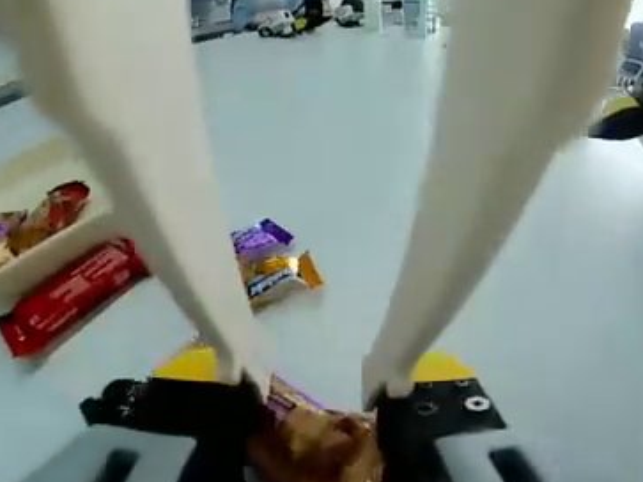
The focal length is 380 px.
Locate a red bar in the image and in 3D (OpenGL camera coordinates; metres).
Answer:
(71, 295), at (-0.118, -0.030, -0.149)

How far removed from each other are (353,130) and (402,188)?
118 millimetres

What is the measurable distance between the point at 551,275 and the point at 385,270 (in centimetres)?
9.4

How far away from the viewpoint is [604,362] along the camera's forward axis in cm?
12.7

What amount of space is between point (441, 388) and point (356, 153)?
0.246 meters

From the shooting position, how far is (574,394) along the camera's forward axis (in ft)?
0.392

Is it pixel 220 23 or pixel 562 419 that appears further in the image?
pixel 220 23

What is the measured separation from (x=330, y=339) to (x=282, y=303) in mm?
30

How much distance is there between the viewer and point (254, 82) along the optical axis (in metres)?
0.525

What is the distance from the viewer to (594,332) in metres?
0.142

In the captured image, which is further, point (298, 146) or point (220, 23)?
point (220, 23)

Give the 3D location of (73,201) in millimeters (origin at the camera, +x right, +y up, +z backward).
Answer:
(-163, 20, -207)

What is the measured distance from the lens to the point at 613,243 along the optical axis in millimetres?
191

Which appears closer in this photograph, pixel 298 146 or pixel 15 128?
pixel 298 146

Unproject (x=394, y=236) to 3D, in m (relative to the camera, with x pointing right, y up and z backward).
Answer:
(0.042, 0.002, -0.213)

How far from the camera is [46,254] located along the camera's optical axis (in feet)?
0.494

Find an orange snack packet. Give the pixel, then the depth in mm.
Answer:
[314, 452], 94 mm

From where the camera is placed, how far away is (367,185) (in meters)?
0.262

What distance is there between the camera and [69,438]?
0.106 m
